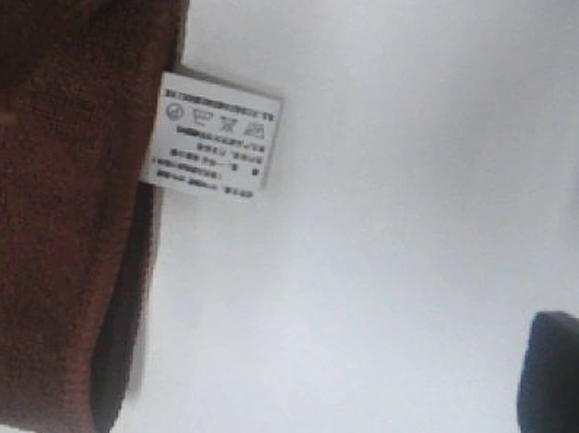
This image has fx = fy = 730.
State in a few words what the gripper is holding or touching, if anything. Nothing that can be seen
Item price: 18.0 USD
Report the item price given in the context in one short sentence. The item price is 18.0 USD.
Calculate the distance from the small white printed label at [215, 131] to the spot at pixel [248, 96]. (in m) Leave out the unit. 0.011
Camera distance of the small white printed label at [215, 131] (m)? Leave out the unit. 0.159
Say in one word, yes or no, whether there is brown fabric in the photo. Yes
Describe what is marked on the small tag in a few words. Dark printed text and care symbols
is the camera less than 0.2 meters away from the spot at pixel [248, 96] yes
